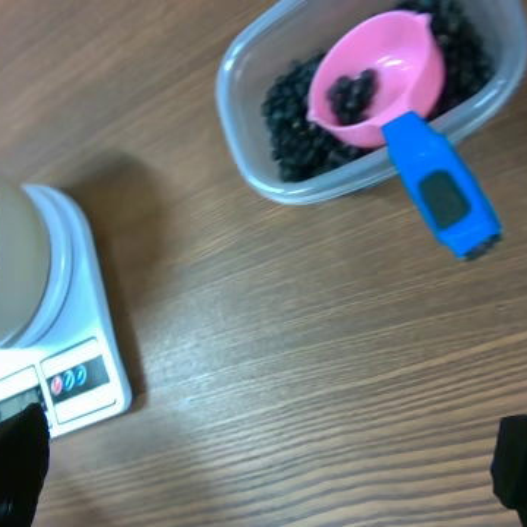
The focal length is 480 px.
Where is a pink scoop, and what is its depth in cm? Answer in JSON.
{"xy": [390, 44], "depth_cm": 27.9}
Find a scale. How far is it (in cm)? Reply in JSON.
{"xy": [54, 368], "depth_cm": 38.6}
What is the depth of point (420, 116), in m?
0.245
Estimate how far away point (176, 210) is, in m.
0.379
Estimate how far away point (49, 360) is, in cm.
38.9
